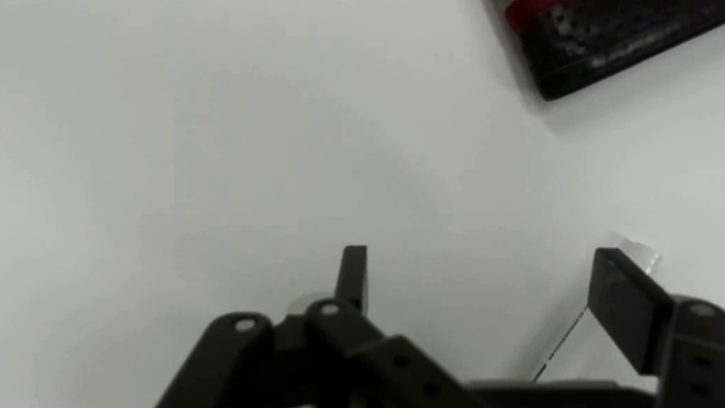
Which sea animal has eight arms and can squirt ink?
An octopus
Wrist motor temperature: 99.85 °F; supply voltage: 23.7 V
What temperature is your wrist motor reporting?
99.85 °F
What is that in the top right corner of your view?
A black object with a red part
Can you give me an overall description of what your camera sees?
I'm looking at a plain, pale surface with my black gripper fingers spread along the bottom of the view. A dark object with some red on it is partly visible in the top right corner. A slender, clear or whitish item with dark markings lies near my right finger.
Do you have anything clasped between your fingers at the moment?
No, my fingers are open and don't appear to be gripping anything.
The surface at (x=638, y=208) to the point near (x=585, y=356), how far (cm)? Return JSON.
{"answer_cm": 7.2}
